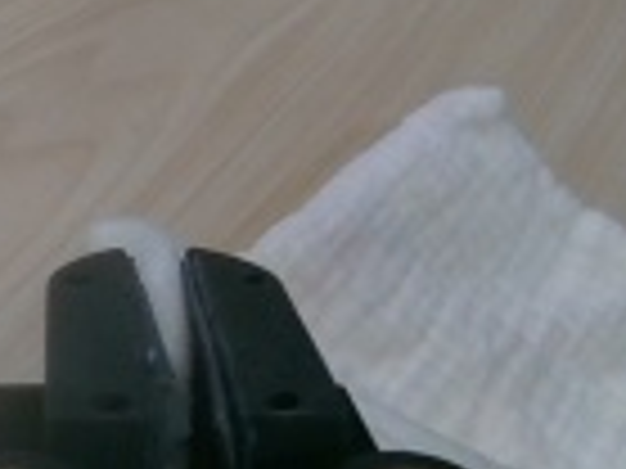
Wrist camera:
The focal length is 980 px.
Point to the cloth. <556, 340>
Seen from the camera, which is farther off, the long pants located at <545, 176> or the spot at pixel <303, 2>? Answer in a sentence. No long pants in view, so I can't say.
